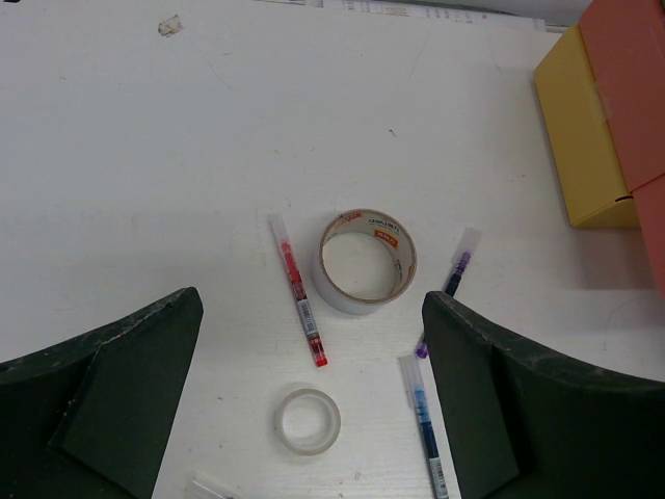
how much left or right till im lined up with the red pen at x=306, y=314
Around 0.5 inches to the left.
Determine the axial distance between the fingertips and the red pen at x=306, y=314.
The red pen at x=306, y=314: 3.9 inches.
